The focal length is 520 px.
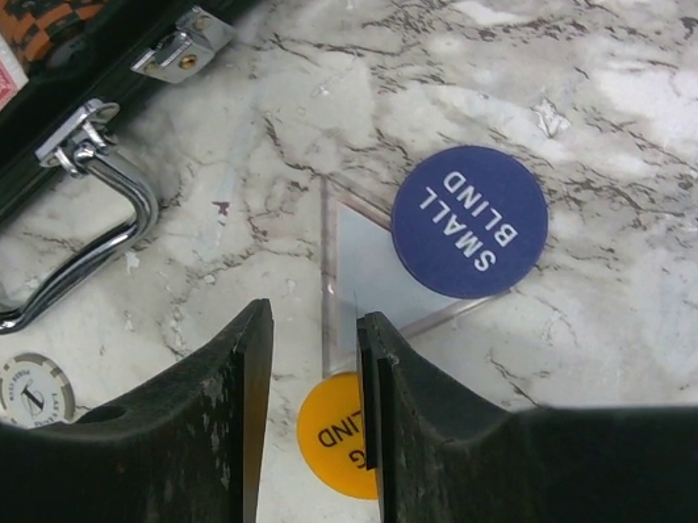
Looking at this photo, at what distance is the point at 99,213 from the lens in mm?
203

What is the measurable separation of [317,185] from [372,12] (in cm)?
5.9

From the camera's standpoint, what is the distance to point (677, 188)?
5.97 inches

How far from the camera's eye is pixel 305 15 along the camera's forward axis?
16.9 cm

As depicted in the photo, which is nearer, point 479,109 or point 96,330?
point 479,109

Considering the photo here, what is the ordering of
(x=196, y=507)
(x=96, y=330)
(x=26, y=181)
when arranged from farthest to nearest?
(x=96, y=330) > (x=26, y=181) > (x=196, y=507)

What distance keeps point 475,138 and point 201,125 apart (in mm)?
97

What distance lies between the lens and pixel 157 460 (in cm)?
6.4

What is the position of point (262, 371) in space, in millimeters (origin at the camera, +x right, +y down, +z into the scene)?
(-24, 30, 142)

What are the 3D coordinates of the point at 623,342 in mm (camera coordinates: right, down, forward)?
(86, 25, 163)

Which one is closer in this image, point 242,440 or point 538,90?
point 242,440

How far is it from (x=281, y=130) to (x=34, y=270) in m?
0.128

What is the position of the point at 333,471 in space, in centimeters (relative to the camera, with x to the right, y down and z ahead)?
(-0.6, 7.9, 19.3)

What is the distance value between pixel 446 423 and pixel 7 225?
0.218m

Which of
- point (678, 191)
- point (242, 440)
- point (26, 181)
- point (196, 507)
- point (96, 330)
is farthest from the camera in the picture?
point (96, 330)

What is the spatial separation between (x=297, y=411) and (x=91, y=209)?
11.5 cm

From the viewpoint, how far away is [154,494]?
0.063 metres

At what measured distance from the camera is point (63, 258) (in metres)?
0.211

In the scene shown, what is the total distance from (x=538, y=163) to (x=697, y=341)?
0.072 metres

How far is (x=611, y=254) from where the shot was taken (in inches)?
6.27

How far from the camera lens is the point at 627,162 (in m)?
0.154

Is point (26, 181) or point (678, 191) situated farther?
point (26, 181)

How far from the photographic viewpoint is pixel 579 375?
168 millimetres
